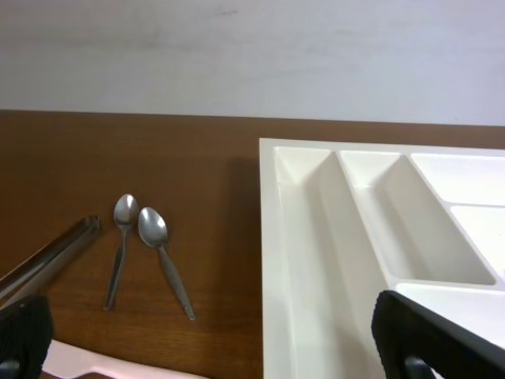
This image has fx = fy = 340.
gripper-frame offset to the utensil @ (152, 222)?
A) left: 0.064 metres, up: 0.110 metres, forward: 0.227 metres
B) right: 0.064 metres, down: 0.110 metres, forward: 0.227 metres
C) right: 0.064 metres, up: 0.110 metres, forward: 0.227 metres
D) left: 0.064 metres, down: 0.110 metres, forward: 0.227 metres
D) left: 0.064 metres, down: 0.110 metres, forward: 0.227 metres
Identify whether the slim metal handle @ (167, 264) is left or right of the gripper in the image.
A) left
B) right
A) left
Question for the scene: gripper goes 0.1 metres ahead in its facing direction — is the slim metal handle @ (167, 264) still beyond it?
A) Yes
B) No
A) Yes
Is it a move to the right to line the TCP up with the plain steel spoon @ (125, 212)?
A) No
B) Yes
A) No
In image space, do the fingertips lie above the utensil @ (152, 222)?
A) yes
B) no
B) no
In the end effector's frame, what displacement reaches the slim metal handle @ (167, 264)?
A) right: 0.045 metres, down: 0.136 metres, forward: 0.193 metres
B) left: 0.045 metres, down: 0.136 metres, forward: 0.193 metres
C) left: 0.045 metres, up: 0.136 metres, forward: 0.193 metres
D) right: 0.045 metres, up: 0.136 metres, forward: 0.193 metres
B) left: 0.045 metres, down: 0.136 metres, forward: 0.193 metres
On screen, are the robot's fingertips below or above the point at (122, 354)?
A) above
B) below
A) above
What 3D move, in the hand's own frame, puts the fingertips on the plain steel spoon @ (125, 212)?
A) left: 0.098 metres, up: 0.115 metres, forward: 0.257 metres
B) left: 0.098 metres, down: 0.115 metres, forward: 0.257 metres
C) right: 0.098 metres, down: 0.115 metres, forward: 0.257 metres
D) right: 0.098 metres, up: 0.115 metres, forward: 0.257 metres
B) left: 0.098 metres, down: 0.115 metres, forward: 0.257 metres
